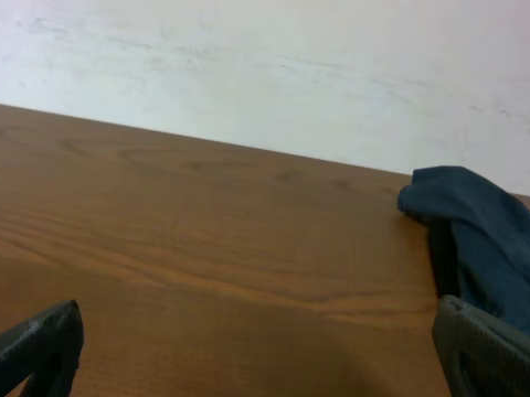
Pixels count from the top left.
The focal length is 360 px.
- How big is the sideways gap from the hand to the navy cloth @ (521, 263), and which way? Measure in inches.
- 11.0in to the right.
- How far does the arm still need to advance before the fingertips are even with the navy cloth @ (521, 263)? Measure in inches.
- About 9.5in.
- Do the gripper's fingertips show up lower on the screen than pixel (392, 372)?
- No.
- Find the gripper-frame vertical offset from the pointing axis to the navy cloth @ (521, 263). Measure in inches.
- 5.8in down.
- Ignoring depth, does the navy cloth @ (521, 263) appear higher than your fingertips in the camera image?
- Yes.
